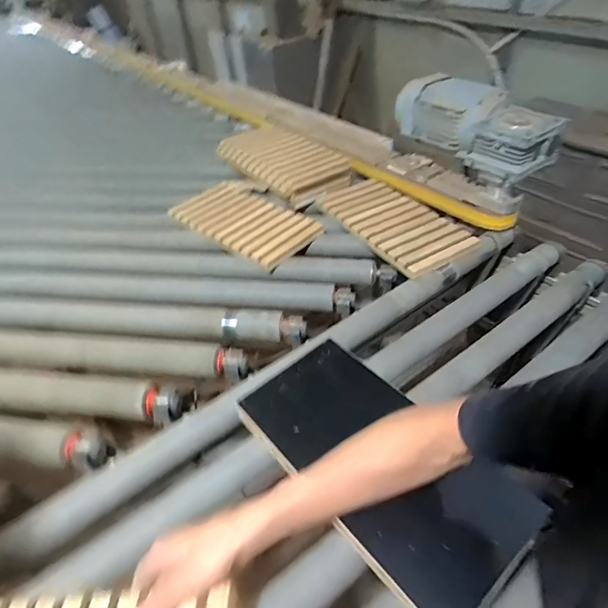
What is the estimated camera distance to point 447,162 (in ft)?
3.14

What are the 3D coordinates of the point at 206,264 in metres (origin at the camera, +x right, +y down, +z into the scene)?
(-0.215, -0.088, 0.928)

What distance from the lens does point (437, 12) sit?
1.71 m

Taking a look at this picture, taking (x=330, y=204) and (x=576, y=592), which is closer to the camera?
(x=576, y=592)

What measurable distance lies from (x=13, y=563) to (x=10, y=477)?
14.2 centimetres

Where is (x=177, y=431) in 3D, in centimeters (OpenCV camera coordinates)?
(-19.7, 19.9, 65.4)

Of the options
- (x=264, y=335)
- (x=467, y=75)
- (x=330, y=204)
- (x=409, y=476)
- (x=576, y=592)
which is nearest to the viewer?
(x=576, y=592)

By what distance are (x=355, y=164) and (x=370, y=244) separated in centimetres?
31.5

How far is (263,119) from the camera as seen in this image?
1.44 metres

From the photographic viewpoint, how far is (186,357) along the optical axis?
0.73 m

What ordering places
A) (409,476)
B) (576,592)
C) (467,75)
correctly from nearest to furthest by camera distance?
(576,592) < (409,476) < (467,75)

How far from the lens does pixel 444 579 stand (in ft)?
1.38

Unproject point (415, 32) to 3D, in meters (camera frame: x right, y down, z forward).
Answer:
(0.518, -1.265, 1.959)

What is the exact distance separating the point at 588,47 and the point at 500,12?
353 mm

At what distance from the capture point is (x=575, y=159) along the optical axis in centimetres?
149.5

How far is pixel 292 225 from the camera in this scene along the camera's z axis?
3.107 feet

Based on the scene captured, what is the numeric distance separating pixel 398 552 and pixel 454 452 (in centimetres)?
13.0

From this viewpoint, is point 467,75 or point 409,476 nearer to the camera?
point 409,476

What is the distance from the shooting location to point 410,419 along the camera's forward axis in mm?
433

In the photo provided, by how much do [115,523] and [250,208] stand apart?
2.270 ft

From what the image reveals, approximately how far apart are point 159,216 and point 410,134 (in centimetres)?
62.9

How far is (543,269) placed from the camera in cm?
82.2

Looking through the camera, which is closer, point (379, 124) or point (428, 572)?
point (428, 572)
